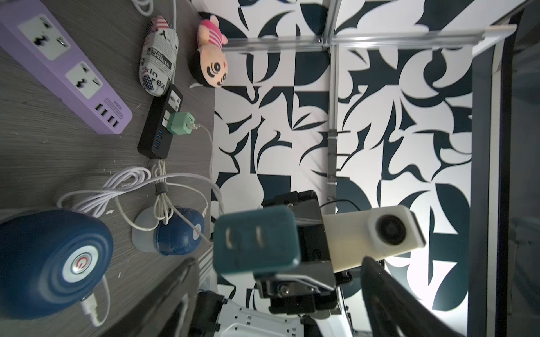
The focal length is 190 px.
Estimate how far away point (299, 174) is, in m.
0.743
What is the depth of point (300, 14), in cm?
62.9
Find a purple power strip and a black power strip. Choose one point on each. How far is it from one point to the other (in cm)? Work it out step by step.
Purple power strip: at (64, 67), depth ≈ 22.6 cm
Black power strip: at (161, 125), depth ≈ 39.1 cm
Offset across the image ≈ 3.9 cm
Depth offset = 39.1 − 22.6 = 16.5 cm
Straight-line distance = √(offset across the image² + depth offset²) = √(3.9² + 16.5²) = 17.0 cm
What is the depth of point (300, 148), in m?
0.746
